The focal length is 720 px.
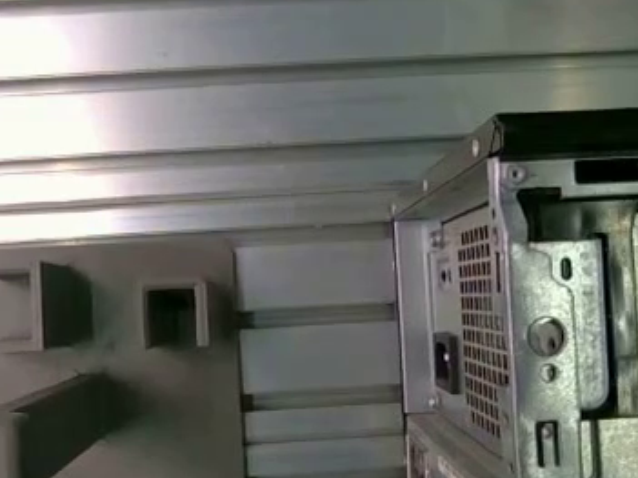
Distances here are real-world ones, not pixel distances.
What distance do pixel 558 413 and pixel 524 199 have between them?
2.16 inches

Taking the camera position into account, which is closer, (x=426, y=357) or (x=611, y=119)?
(x=611, y=119)

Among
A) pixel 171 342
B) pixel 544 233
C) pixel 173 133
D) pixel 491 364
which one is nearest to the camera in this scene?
pixel 544 233

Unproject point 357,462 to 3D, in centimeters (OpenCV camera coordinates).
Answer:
(1.8, 10.8, 34.5)

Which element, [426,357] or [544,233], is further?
[426,357]

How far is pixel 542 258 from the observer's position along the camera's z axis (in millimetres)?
183

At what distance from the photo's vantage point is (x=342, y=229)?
35.4 cm

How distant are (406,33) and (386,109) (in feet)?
0.131

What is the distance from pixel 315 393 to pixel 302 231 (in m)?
0.079

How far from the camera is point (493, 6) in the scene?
36.8 centimetres

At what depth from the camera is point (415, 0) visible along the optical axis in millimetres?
366

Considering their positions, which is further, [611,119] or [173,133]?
[173,133]

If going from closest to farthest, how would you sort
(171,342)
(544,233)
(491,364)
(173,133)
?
(544,233) → (491,364) → (171,342) → (173,133)

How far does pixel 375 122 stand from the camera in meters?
0.359

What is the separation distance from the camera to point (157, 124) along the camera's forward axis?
353 millimetres

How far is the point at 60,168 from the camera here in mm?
349

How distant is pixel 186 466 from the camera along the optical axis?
335 mm

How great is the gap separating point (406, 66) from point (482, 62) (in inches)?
1.50

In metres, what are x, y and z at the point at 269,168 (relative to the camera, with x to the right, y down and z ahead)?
(-0.024, -0.034, 0.355)

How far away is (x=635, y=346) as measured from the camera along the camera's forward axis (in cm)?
18.4

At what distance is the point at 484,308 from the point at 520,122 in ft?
0.292

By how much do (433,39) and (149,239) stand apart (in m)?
0.171

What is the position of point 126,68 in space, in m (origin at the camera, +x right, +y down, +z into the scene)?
(-0.095, -0.084, 0.355)
